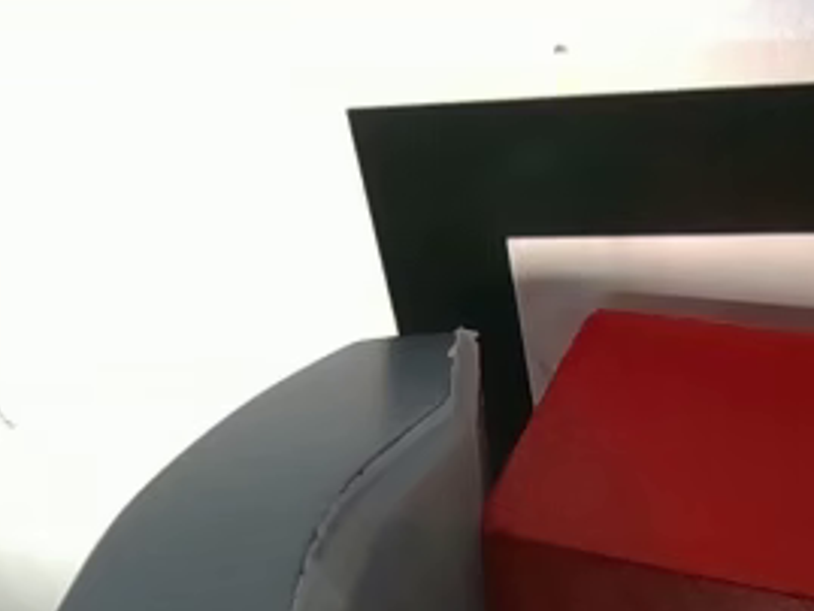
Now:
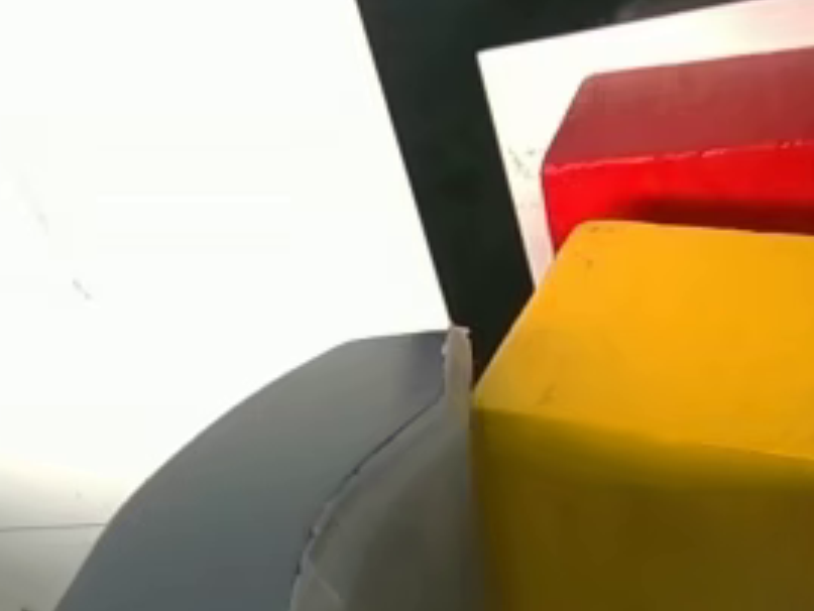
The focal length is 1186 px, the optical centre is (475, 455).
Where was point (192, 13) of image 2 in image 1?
[144, 138]
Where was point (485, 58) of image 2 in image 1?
[517, 248]
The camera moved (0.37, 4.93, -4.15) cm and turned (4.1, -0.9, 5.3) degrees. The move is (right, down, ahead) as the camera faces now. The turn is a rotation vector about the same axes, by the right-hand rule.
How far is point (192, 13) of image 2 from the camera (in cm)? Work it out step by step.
Match in image 1: (144, 138)
Lens distortion: small
Without the rotation = (144, 138) rotated by (-4.1, 0.9, -5.3) degrees = (145, 259)
Disparity in y = 259 - 13 = 246 px
Pixels from centre = 259 - 455 = -196 px
Depth = (focal length * move down - pixels from centre * move ahead) / disparity = (1186 * 4.93 - (-196) * (-4.15)) / 246 = (5846.98 - 813.4) / 246 = 5033.58 / 246 = 20.5 cm
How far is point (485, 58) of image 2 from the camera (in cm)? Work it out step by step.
Match in image 1: (517, 248)
Lens distortion: small
Without the rotation = (517, 248) rotated by (-4.1, 0.9, -5.3) degrees = (520, 331)
Disparity in y = 331 - 58 = 273 px
Pixels from centre = 331 - 455 = -124 px
Depth = (focal length * move down - pixels from centre * move ahead) / disparity = (1186 * 4.93 - (-124) * (-4.15)) / 273 = (5846.98 - 514.6) / 273 = 5332.38 / 273 = 19.5 cm
